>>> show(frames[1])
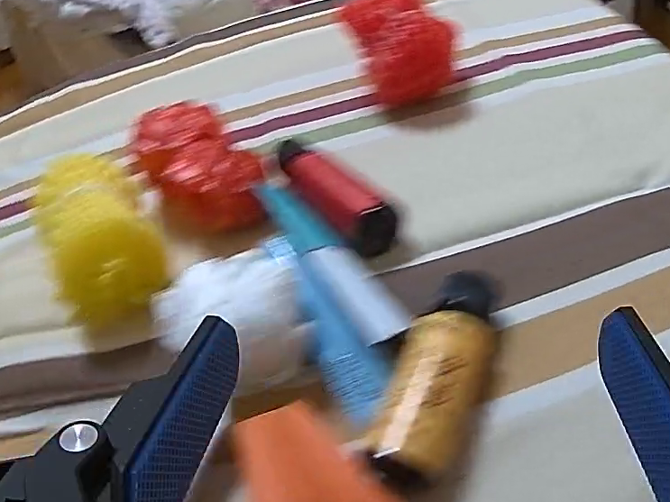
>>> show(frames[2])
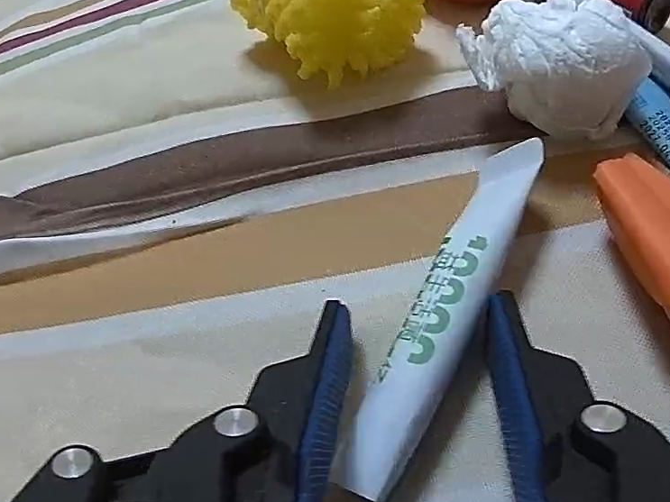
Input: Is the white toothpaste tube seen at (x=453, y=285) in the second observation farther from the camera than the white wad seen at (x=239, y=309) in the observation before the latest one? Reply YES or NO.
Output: NO.
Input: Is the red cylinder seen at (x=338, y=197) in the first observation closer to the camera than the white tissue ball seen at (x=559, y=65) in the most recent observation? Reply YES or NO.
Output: NO.
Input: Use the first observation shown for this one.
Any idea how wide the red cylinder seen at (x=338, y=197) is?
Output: Around 2.2 cm.
